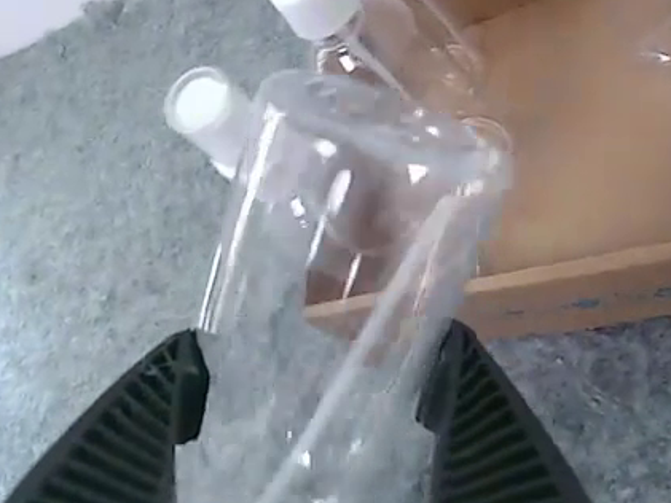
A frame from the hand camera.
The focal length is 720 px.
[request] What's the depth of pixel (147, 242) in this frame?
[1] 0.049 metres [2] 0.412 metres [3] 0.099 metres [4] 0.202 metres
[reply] [2] 0.412 metres
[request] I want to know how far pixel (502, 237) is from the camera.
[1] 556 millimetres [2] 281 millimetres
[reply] [2] 281 millimetres
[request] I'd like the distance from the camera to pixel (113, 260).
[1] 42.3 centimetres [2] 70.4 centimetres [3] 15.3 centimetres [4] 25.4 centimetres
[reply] [1] 42.3 centimetres
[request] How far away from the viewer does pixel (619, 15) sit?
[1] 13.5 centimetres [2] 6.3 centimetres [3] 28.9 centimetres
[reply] [3] 28.9 centimetres
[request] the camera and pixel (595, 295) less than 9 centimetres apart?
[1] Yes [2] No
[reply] [2] No
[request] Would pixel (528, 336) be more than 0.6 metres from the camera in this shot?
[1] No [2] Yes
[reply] [1] No
